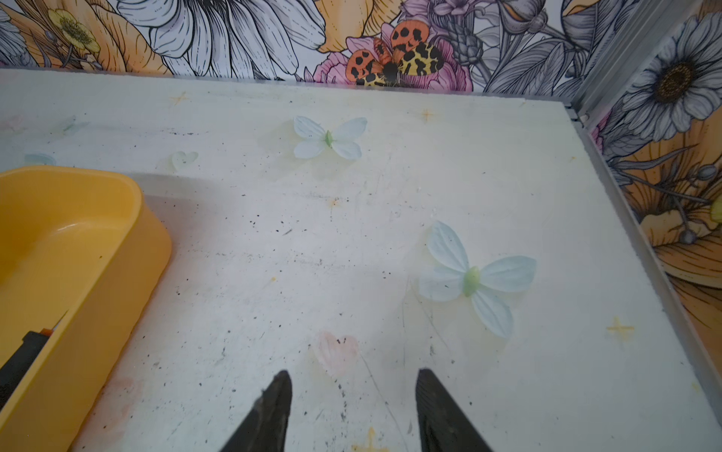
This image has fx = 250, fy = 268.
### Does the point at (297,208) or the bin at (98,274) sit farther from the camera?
The point at (297,208).

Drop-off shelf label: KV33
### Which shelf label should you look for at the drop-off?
KV33

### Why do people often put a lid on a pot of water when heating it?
A lid keeps the heat in, so the water boils sooner.

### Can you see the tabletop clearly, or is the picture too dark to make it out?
The tabletop is clearly visible and well enough lit to make out its marks and patterns.

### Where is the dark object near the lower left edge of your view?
Inside the plastic container

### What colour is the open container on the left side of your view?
The container is yellow.

